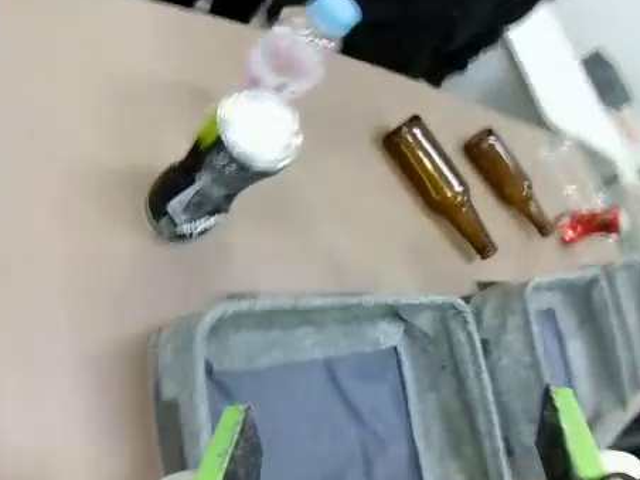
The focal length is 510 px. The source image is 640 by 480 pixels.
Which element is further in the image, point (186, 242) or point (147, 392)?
point (186, 242)

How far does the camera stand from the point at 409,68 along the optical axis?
2.597 feet

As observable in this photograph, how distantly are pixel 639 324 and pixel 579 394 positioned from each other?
1.224 ft

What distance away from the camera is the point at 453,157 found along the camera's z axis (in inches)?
27.29

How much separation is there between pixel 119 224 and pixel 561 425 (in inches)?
13.00

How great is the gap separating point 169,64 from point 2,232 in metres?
0.224

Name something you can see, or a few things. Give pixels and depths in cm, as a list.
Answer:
- grey-black can [214,173]: 31.7 cm

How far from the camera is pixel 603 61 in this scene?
5.767 ft

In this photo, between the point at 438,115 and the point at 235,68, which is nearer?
the point at 235,68

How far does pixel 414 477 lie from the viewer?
43.2cm

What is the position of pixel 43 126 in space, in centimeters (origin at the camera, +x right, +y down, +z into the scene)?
(-20.9, -8.9, 34.6)

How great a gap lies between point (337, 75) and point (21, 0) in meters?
0.363

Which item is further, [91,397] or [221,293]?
[221,293]

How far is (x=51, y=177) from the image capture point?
33.8cm

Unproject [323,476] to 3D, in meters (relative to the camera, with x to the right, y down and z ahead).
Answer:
(0.004, 0.188, 0.380)

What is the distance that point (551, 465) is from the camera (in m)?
0.114

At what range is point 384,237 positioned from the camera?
0.537m

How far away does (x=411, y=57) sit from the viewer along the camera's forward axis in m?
0.772
